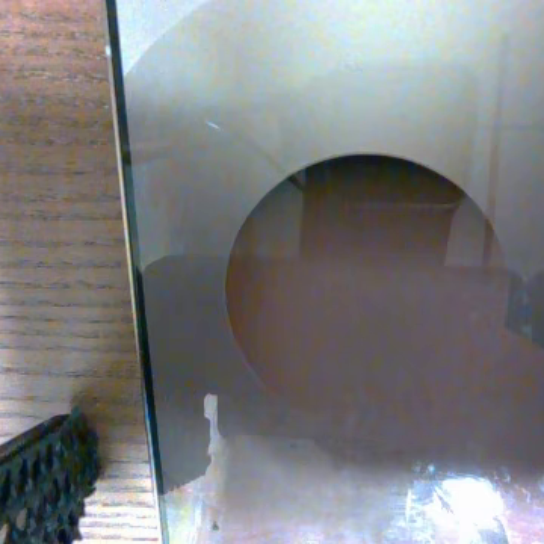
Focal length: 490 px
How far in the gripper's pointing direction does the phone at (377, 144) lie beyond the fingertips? 10 millimetres.
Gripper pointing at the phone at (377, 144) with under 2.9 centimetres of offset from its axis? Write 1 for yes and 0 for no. 0
